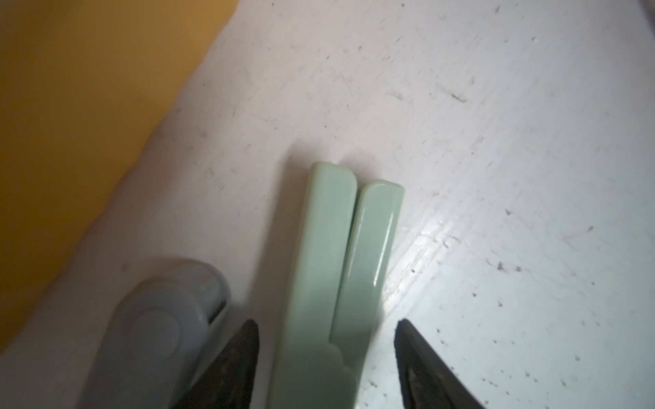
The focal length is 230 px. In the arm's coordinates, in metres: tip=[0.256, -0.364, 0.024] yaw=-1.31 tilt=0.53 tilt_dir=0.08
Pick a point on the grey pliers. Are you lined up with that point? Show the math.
Grey pliers: at (159, 329)
Going straight down, the gripper lands at: (326, 329)
Error right in the picture ~ -0.055 m
Error up in the picture ~ 0.011 m
Picture right, in the arm's axes = (cos(yaw), sin(yaw)) = (cos(-1.31), sin(-1.31)) = (0.258, -0.966)
Picture up, in the arm's axes = (-sin(yaw), cos(yaw)) = (0.966, 0.258)
Move = error right * picture right + error up * picture up = -0.055 * (0.258, -0.966) + 0.011 * (0.966, 0.258) = (-0.004, 0.056) m
Goal = tip + move = (0.256, -0.364) + (-0.004, 0.056) = (0.252, -0.308) m
Length of the move = sqrt((-0.004)**2 + 0.056**2) = 0.056 m
Lined up (within 0.02 m)? 0.056 >= 0.02, so no
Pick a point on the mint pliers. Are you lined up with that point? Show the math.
Mint pliers: at (336, 276)
Going straight down, the gripper lands at: (326, 329)
Error right in the picture ~ 0.002 m
Error up in the picture ~ 0.024 m
Picture right, in the arm's axes = (cos(yaw), sin(yaw)) = (cos(-1.31), sin(-1.31)) = (0.258, -0.966)
Picture up, in the arm's axes = (-sin(yaw), cos(yaw)) = (0.966, 0.258)
Move = error right * picture right + error up * picture up = 0.002 * (0.258, -0.966) + 0.024 * (0.966, 0.258) = (0.024, 0.004) m
Goal = tip + move = (0.256, -0.364) + (0.024, 0.004) = (0.280, -0.360) m
Length of the move = sqrt(0.024**2 + 0.004**2) = 0.024 m
Lined up (within 0.02 m)? 0.024 >= 0.02, so no
